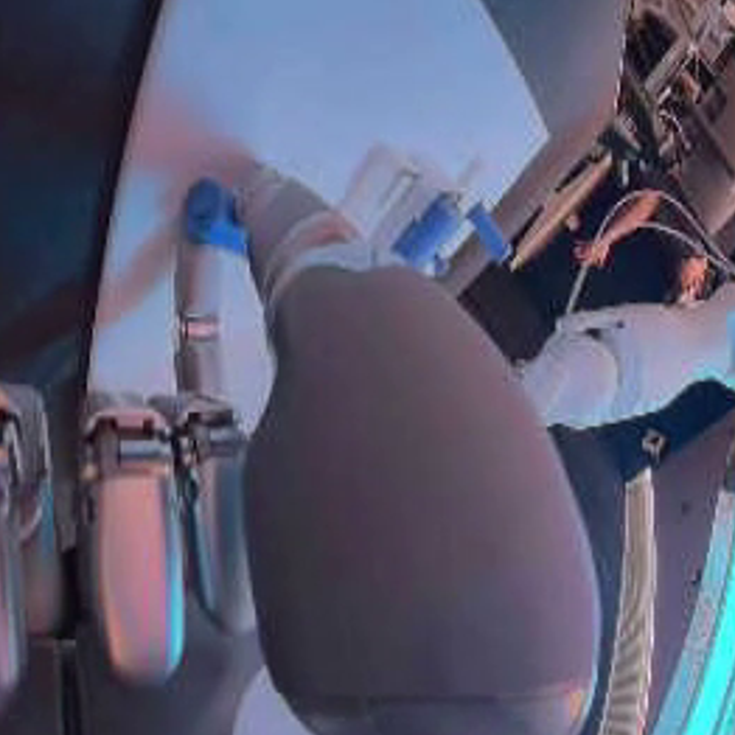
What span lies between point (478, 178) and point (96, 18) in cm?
27.0

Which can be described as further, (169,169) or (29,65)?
(169,169)

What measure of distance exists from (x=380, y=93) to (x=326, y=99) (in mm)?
27

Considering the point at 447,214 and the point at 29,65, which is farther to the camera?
the point at 447,214

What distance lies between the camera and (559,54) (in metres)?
0.219

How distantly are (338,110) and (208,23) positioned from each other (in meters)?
0.060

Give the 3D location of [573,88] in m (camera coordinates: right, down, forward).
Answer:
(0.200, -0.196, 0.294)

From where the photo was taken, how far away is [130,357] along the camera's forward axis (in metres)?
0.138

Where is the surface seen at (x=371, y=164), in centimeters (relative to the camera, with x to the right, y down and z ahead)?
(0.4, -7.3, 16.3)

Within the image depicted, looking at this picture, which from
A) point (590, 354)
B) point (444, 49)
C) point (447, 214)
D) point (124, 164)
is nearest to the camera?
point (124, 164)

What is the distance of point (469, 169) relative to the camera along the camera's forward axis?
0.823ft

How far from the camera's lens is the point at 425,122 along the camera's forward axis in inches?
6.58

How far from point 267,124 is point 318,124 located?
0.86 inches

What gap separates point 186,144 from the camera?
88 millimetres

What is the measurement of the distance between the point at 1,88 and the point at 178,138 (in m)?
0.047

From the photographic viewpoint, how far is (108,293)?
0.103 meters

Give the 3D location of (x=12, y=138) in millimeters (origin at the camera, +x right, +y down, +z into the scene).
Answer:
(-75, -41, 51)

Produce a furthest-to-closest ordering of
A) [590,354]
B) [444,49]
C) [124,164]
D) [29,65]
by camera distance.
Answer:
[590,354], [444,49], [124,164], [29,65]

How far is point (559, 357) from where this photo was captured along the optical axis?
45.6 centimetres

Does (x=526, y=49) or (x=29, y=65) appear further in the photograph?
(x=526, y=49)

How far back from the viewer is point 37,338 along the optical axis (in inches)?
3.75

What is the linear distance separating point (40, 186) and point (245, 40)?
60 millimetres

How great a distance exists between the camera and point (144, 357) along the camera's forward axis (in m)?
0.146
